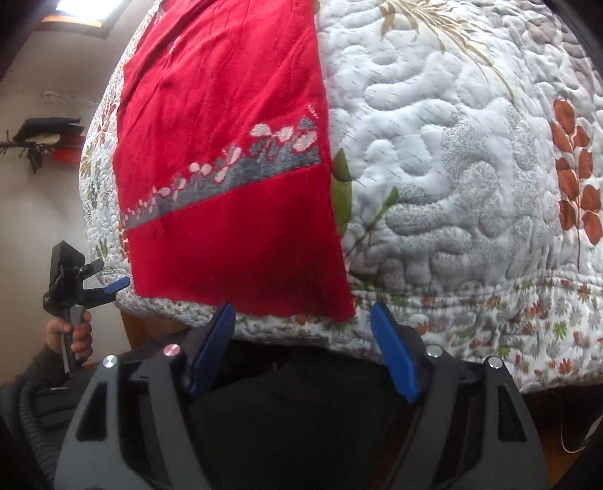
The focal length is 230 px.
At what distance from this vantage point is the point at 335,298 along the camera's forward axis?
0.487ft

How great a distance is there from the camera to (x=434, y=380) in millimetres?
55

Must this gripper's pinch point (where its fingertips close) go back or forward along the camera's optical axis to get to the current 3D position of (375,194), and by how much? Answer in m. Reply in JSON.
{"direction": "back", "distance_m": 0.021}

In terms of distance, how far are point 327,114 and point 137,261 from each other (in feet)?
1.169

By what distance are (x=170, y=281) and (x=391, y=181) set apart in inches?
10.67

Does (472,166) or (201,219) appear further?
(201,219)

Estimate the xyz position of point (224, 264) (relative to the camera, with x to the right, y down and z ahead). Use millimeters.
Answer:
(-64, 14, 181)

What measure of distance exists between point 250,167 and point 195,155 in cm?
7.0

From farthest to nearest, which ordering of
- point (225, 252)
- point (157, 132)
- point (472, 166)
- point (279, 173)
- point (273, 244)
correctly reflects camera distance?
1. point (157, 132)
2. point (225, 252)
3. point (273, 244)
4. point (279, 173)
5. point (472, 166)

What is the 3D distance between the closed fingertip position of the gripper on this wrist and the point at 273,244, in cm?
4.6

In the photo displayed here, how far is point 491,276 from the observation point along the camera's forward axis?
0.098m

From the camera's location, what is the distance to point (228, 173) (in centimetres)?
14.6

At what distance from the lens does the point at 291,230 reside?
13.5cm

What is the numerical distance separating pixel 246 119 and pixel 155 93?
0.676ft

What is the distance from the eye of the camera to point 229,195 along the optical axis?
150 millimetres

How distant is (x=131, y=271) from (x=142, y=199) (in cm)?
17.1

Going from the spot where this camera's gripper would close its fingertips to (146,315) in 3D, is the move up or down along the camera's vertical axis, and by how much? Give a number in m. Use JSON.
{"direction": "down", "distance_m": 0.105}

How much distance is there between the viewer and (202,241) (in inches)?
7.24

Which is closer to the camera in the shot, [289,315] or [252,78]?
[252,78]

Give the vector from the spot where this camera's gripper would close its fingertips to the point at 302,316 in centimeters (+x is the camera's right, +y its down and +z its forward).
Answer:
(-0.1, 1.8, 4.9)

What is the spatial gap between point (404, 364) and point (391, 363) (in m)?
0.015

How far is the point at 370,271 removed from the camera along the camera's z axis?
0.429 feet

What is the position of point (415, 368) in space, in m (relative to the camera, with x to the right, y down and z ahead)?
(0.039, 0.042, 0.065)

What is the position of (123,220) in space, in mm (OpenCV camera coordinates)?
(-316, -48, 316)

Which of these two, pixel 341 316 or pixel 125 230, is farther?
pixel 125 230

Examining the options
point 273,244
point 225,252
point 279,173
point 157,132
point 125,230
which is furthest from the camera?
point 125,230

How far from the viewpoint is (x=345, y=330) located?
166 mm
